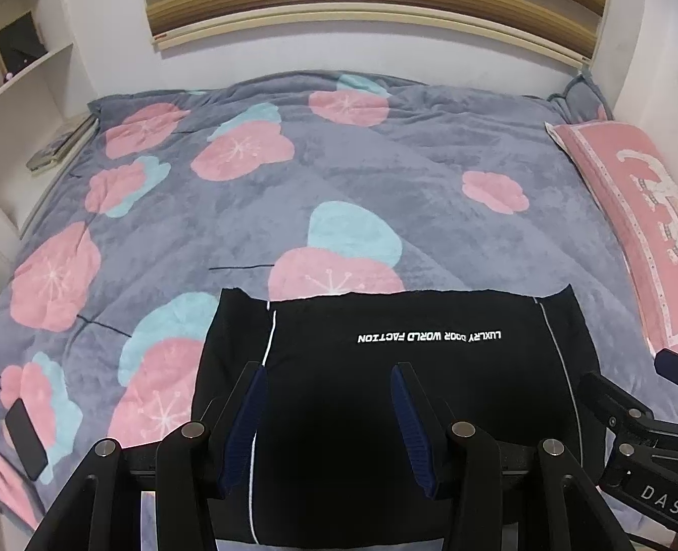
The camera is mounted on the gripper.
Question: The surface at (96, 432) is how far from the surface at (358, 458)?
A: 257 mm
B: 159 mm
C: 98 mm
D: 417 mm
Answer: D

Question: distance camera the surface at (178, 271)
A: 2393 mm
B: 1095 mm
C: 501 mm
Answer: C

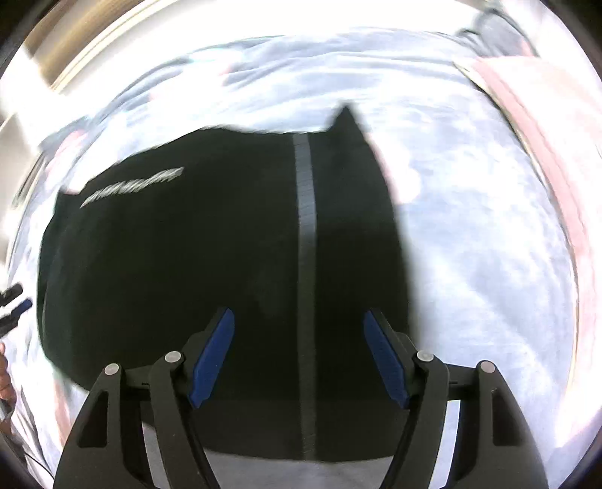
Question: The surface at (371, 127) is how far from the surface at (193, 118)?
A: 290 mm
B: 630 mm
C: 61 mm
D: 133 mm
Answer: A

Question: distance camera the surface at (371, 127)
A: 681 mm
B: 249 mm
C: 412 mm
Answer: B

